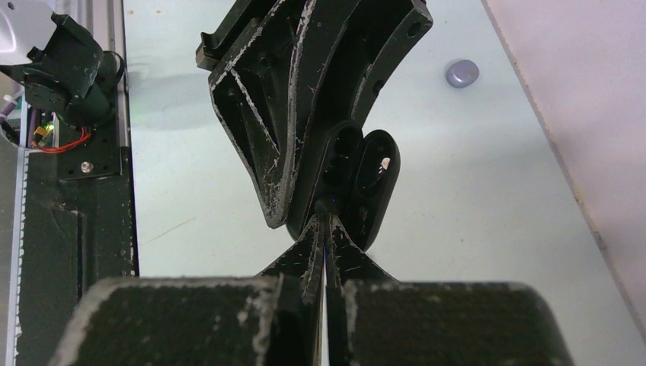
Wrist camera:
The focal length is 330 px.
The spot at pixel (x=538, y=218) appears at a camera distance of 55 cm.
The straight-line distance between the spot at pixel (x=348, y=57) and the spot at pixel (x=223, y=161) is 35 cm.
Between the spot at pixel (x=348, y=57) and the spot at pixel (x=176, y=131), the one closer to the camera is the spot at pixel (x=348, y=57).
